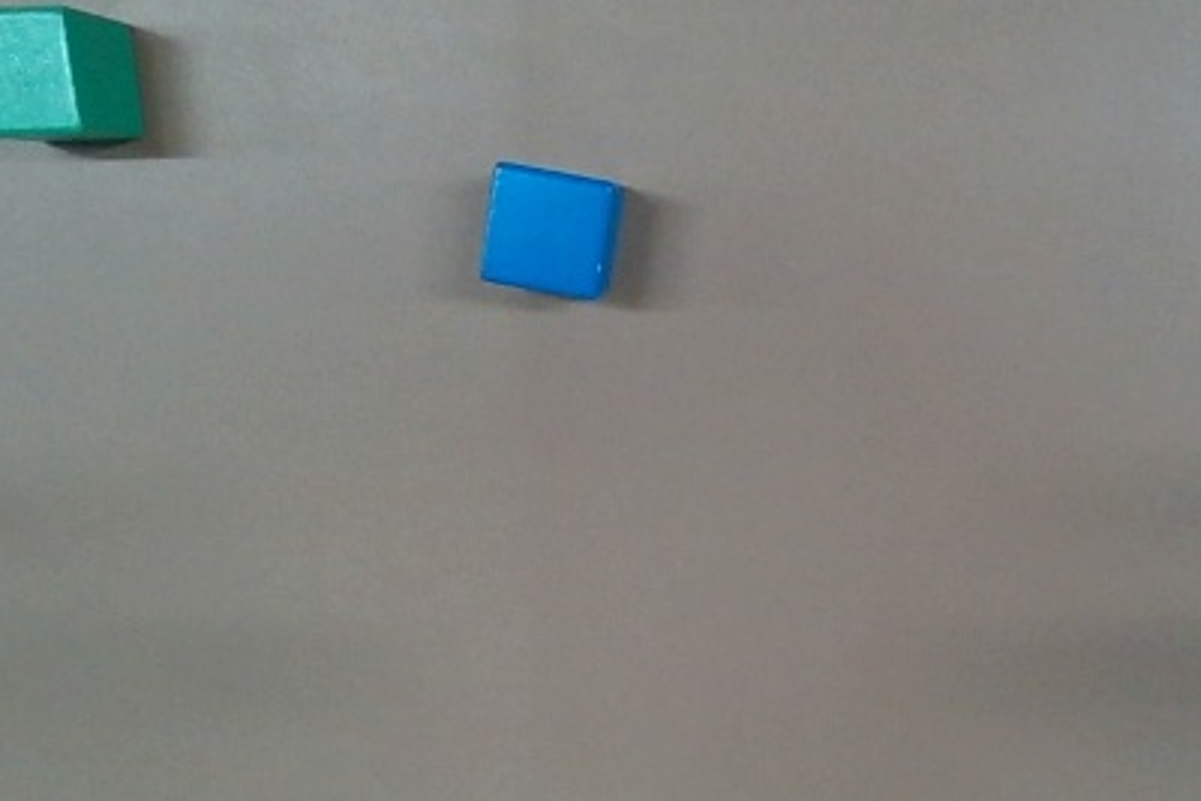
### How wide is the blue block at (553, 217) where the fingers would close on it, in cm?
5.1

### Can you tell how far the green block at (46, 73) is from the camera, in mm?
462

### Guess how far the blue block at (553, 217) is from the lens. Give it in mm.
473

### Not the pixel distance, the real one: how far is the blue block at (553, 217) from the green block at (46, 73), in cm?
21.1

